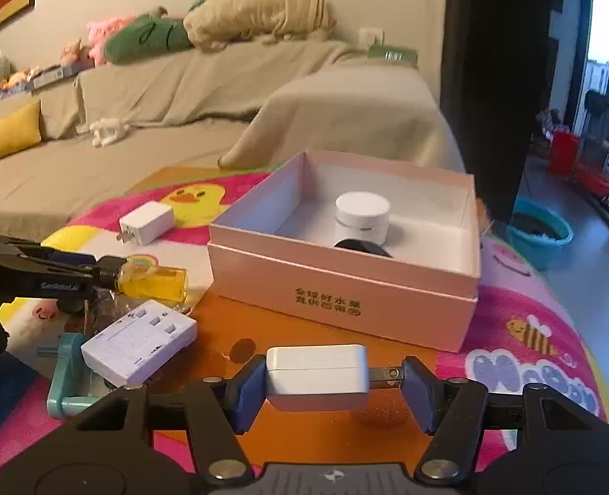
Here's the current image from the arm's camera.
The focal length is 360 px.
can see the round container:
true
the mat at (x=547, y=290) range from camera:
13 inches
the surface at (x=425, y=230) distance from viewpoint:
15 inches
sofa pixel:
(x=184, y=97)
